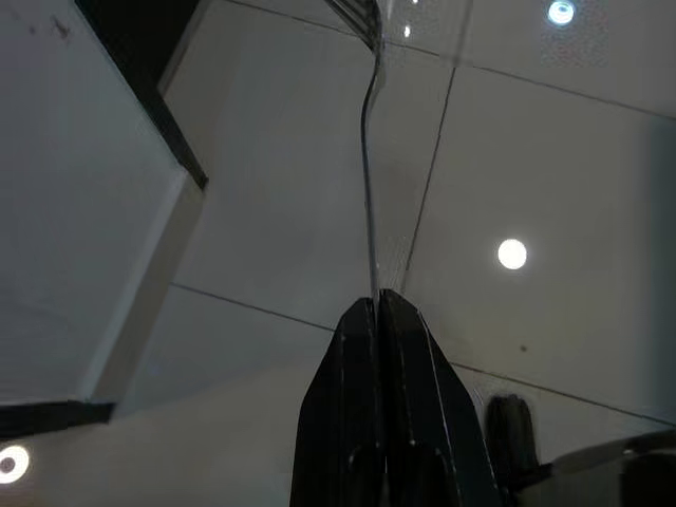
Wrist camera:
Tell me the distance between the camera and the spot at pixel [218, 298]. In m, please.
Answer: About 0.688 m.
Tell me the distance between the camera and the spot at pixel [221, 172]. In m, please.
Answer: About 0.762 m.
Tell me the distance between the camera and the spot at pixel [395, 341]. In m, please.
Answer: About 0.083 m.
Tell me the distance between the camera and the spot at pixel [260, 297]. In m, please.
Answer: About 0.696 m.
